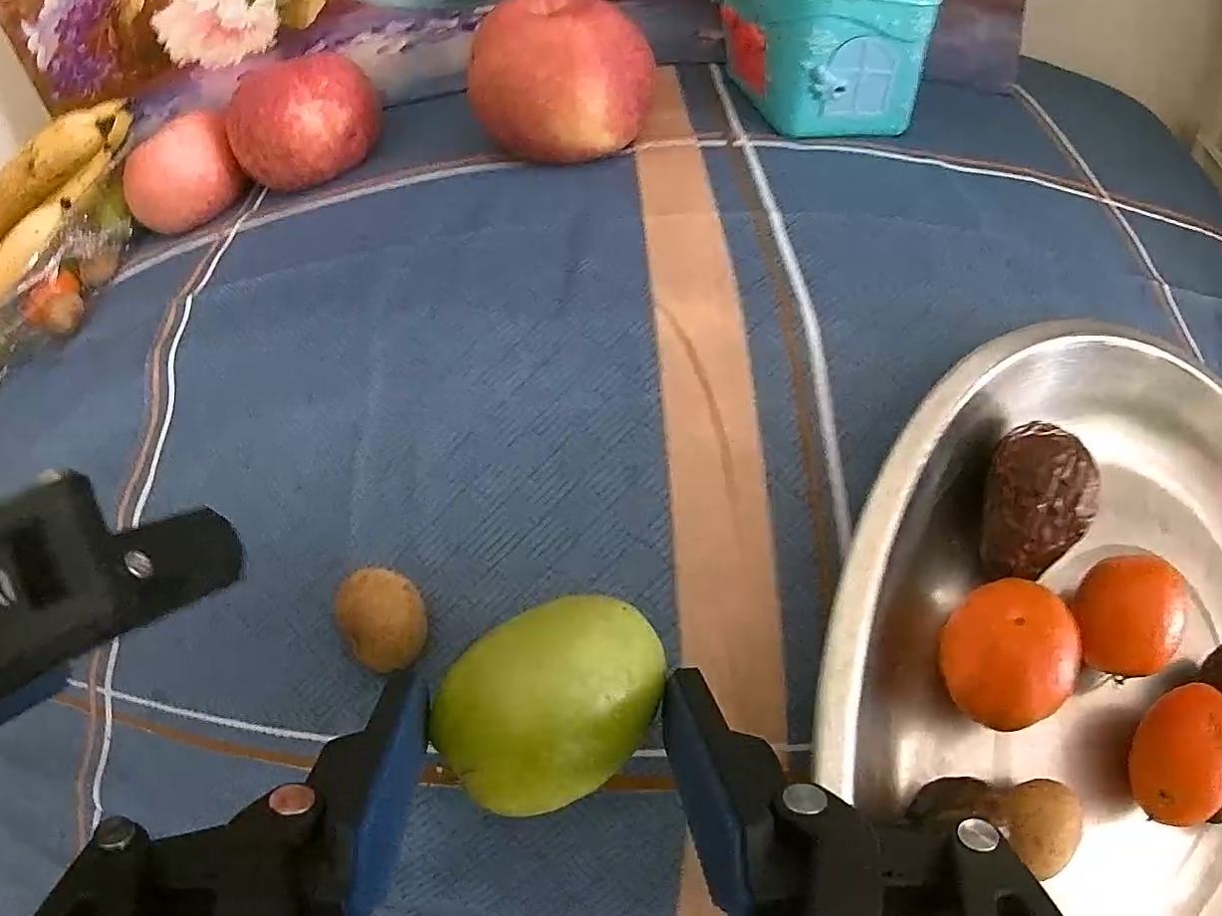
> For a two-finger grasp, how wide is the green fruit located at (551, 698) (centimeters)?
4.7 centimeters
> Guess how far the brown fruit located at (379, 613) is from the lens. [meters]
0.143 meters
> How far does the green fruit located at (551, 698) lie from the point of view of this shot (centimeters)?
10.5 centimeters
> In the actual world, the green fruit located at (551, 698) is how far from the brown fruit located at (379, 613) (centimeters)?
5.7 centimeters
